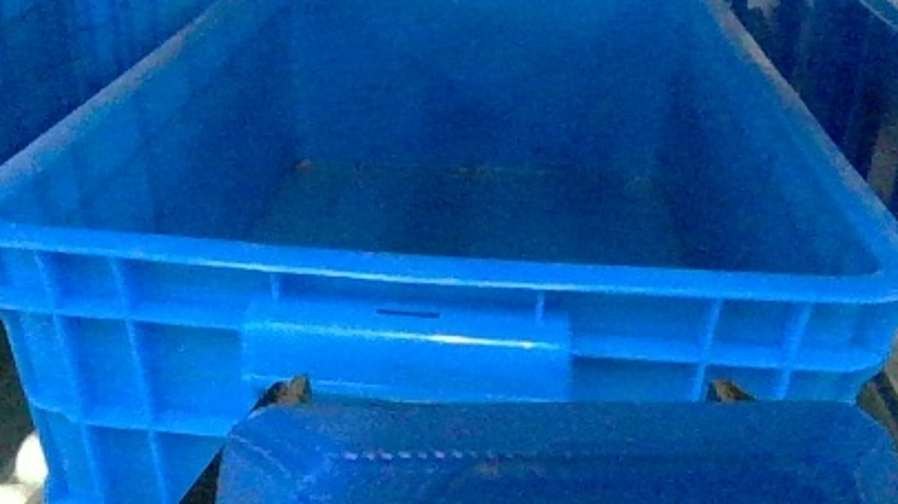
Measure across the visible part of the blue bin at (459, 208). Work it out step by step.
Physical size ≈ 32.8 cm
Edge pixels: (0, 315), (814, 126)
Size in the image = √((814 − 0)² + (315 − 126)²) = 836 px
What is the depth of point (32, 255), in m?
0.289
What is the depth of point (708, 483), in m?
0.064
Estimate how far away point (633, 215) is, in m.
0.640
